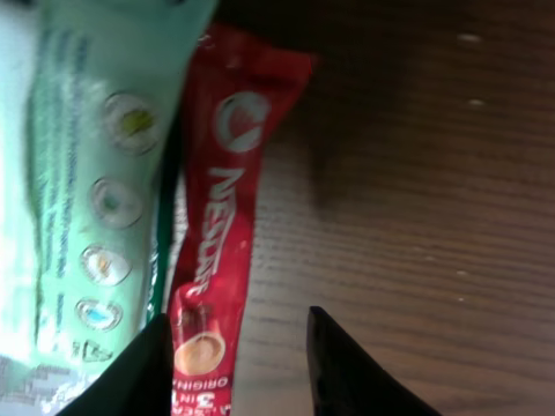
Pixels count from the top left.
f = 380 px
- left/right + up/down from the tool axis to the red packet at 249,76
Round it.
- right by 0.00 meters / up by 0.06 meters
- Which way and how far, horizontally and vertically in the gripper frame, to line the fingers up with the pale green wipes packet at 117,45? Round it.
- left by 0.02 meters / up by 0.07 meters
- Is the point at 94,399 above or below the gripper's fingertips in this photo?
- below
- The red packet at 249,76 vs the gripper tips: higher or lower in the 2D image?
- higher
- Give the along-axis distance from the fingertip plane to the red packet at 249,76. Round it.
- about 0.02 meters
